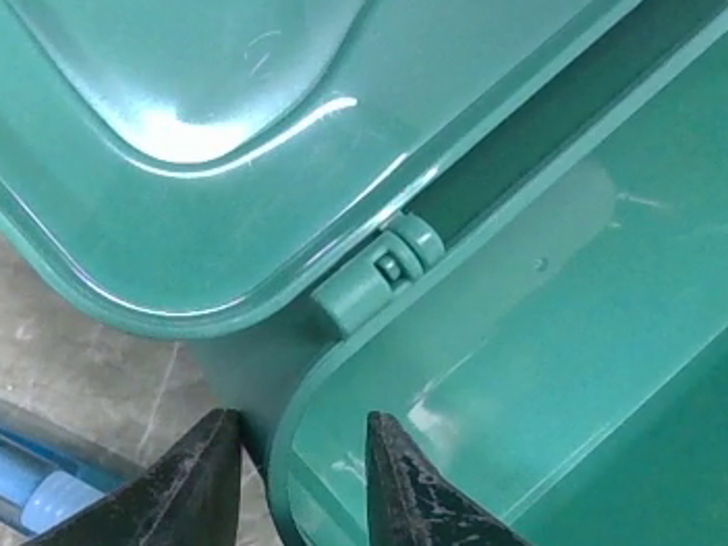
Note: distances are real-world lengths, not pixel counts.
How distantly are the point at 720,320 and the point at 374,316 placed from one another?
22.9cm

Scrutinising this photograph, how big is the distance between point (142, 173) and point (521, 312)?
0.166 m

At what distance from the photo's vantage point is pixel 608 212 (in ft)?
0.910

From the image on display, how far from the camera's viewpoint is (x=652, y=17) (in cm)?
13.7

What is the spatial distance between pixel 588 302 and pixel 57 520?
0.600 ft

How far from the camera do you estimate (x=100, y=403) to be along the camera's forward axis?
8.99 inches

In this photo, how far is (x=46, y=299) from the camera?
218 millimetres

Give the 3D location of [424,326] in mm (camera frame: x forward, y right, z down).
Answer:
(259, 19, 17)

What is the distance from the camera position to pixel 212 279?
0.124 meters

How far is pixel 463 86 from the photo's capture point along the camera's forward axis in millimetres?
139

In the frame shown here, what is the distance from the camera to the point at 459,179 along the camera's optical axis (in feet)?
0.422

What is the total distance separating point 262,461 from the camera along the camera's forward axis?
126 mm

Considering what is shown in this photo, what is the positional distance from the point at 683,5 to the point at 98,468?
0.187 metres

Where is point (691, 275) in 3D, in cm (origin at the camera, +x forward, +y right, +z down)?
(29.5, 11.7, 0.1)

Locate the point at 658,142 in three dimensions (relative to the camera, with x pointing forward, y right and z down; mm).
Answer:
(279, 99, -44)

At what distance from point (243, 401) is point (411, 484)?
0.045m

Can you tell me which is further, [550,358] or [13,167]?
[550,358]

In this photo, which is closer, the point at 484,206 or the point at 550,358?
the point at 484,206

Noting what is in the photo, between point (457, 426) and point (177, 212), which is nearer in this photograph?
point (177, 212)

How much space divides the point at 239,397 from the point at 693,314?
0.697ft

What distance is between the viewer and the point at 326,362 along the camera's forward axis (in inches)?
4.55
